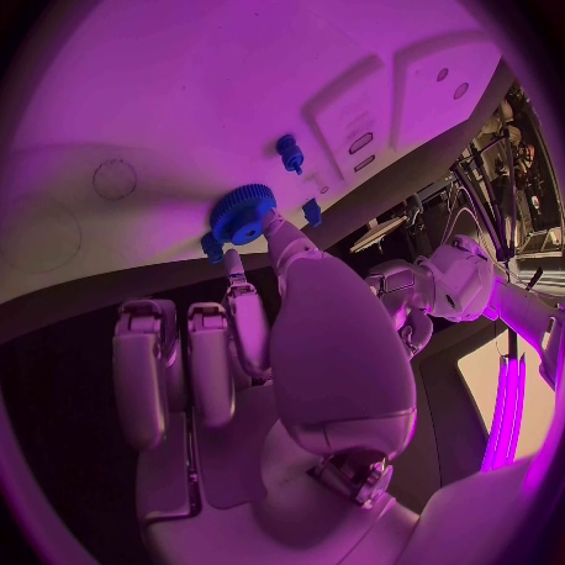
Checking: how far is the gear located at (241, 214) from my camera right now, in metres? -> Looking through the camera, the gear located at (241, 214) is about 0.128 metres away.
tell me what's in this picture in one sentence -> a robot hand under purple light is gripping a blue gear at a pale surface, with a few smaller blue parts nearby and another robot arm off to the right.
What's the z-distance of the spot at (199, 159) from the camera, in metres? -> The range from the camera to the spot at (199, 159) is 0.078 metres.
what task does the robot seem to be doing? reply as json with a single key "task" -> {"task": "handling a blue gear on a pale work surface"}
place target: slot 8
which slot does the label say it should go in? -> slot 8
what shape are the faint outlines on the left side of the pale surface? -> round, like circles
